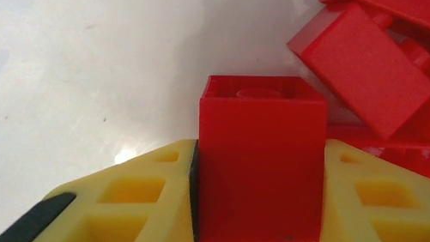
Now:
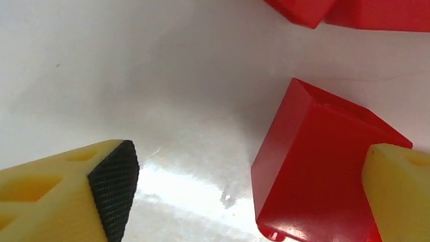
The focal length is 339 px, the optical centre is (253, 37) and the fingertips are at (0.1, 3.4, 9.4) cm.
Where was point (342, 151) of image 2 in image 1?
out of view
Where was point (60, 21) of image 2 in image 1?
[116, 74]
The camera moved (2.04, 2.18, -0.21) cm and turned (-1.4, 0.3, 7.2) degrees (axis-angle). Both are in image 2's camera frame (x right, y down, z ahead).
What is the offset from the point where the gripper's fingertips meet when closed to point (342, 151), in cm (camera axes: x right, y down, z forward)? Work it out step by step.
Match in image 1: out of view, so can't triangulate
Depth ≈ 8.9 cm
Right of the camera = (x − centre x) × depth ÷ focal length = (342 − 253) × 8.9 ÷ 339 = 2.3 cm
Down from the camera = (y − centre y) × depth ÷ focal length = (151 − 37) × 8.9 ÷ 339 = 3.0 cm
From the fingertips = (right, down, depth) − fingertips = (2.3, 3.0, 8.9) − (0.1, 3.4, 9.4) = (2.2, -0.4, -0.5) cm
Is that point where the fingertips would close? maybe
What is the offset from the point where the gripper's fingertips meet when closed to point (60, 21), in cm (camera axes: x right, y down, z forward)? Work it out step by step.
Match in image 1: (116, 74)
Lens distortion: small
Without the rotation = (116, 74) rotated by (1.4, -0.3, -7.2) degrees = (120, 83)
Parallax in y = 83 − 21 = 62 px
Pixels from centre = 83 − 37 = 46 px
Depth = (focal length × move down − pixels from centre × move ahead) ÷ parallax = (339 × 2.18 − 46 × (-0.21)) ÷ 62 = (739.02 − (-9.66)) ÷ 62 = 748.68 ÷ 62 = 12.1 cm
Right of the camera = (x − centre x) × depth ÷ focal length = (60 − 253) × 12.1 ÷ 339 = -6.9 cm
Down from the camera = (y − centre y) × depth ÷ focal length = (21 − 37) × 12.1 ÷ 339 = -0.6 cm
From the fingertips = (right, down, depth) − fingertips = (-6.9, -0.6, 12.1) − (0.1, 3.4, 9.4) = (-7.0, -4.0, 2.7) cm
Is that point where the fingertips would close? no
